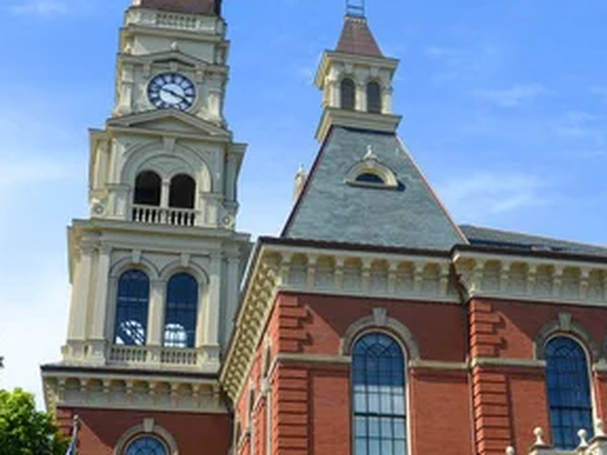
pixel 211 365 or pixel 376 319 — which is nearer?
pixel 376 319

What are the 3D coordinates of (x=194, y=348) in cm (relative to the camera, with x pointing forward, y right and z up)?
(3972, -420, -471)

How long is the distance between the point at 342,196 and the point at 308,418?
727 cm

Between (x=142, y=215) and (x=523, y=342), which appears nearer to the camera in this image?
(x=523, y=342)

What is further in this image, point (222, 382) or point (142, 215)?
point (142, 215)

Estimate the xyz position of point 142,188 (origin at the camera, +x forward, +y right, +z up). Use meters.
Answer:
(44.93, -6.99, 1.68)

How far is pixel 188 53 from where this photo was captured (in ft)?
156

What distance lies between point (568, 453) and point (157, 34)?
31.1m

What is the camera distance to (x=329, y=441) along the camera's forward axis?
25316mm

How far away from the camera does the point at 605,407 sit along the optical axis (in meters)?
26.5

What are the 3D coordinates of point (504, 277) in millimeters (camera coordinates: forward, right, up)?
(27206, 5428, -1333)

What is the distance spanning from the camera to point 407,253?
27.1 m

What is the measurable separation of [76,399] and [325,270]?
1297 centimetres

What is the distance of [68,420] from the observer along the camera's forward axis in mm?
35241

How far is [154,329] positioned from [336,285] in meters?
15.0

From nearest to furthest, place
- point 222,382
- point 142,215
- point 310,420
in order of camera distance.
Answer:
point 310,420 → point 222,382 → point 142,215

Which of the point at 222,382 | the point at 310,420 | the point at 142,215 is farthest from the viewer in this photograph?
the point at 142,215

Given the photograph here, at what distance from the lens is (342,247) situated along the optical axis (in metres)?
26.8

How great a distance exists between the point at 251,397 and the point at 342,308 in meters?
5.68

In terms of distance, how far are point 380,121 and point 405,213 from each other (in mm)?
4956

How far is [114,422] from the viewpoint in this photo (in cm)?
3552

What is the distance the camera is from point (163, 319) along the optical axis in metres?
40.7

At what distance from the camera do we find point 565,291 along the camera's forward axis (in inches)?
1086
